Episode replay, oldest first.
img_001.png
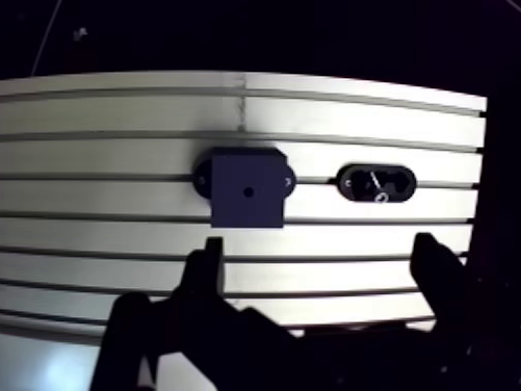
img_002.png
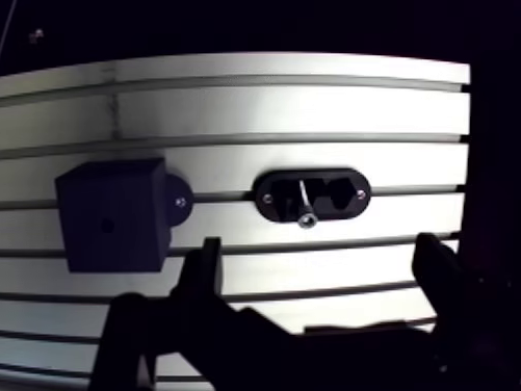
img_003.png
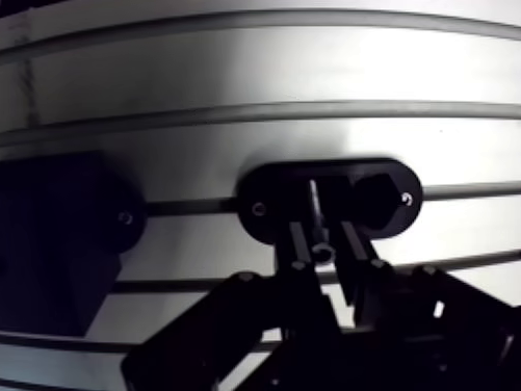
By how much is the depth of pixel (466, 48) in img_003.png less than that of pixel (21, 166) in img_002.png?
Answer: 12.4cm
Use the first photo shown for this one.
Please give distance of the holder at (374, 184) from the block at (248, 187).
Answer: 15.2cm
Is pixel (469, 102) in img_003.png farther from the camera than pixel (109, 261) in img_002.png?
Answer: Nope
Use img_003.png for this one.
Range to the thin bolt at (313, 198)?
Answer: 19.4cm
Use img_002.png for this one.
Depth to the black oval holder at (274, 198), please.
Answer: 33.9cm
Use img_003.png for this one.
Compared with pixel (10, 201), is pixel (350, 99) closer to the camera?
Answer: Nope
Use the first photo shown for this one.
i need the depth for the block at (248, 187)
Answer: 40.0cm
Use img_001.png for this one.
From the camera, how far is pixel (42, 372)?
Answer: 48.8cm
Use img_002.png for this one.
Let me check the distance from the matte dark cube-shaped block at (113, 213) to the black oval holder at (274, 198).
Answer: 13.5cm
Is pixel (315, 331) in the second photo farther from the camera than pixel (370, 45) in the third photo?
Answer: Yep
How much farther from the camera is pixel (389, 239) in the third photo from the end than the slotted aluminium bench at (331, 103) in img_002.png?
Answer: 16.6cm
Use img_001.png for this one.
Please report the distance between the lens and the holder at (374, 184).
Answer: 44.7cm
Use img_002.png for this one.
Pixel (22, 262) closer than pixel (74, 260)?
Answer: Nope
